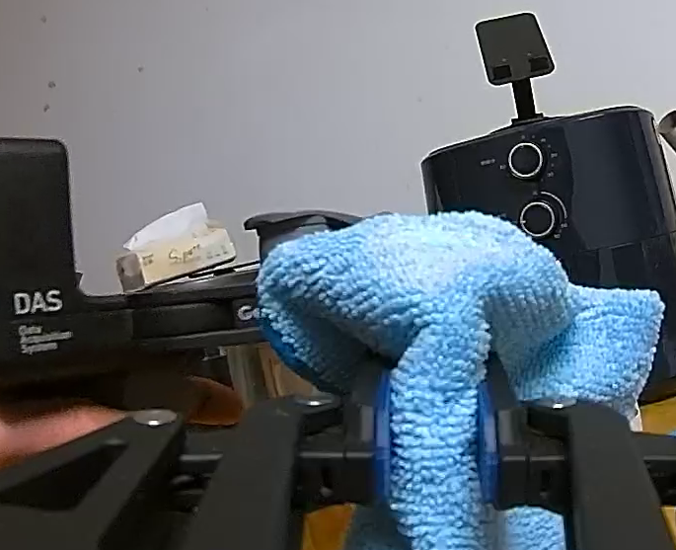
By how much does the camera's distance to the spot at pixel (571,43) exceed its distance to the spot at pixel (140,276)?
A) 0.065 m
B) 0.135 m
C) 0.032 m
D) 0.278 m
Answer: D
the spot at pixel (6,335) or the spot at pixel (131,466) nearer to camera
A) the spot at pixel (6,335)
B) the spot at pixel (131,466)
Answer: B
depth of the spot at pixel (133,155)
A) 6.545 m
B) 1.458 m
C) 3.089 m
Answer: B
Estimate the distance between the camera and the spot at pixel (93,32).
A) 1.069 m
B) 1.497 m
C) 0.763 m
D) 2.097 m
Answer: B
